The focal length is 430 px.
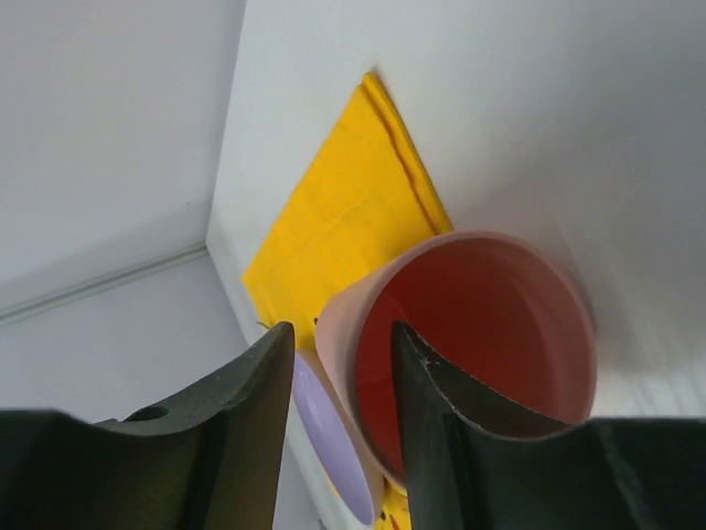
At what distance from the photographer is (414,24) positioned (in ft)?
0.555

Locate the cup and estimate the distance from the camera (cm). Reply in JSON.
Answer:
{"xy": [485, 330], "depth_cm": 16.8}

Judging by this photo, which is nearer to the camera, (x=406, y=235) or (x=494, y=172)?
(x=494, y=172)

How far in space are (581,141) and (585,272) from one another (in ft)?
0.138

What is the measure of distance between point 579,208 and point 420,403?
0.086 meters

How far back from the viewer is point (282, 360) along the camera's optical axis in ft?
0.380

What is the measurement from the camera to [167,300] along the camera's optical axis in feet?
3.301

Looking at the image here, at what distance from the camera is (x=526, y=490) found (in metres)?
0.046

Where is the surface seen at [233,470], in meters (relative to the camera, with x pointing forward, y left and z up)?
(0.067, 0.019, -0.031)

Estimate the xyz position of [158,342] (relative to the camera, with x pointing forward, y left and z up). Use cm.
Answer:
(98.7, 44.7, -17.0)

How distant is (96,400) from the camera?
36.54 inches

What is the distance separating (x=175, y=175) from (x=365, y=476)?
1.473 ft

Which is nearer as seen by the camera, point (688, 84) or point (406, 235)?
point (688, 84)

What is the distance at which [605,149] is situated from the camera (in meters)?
0.121

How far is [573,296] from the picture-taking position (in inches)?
5.56

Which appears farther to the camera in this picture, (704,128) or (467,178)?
(467,178)

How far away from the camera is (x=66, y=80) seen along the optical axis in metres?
0.323

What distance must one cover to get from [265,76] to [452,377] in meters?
0.302
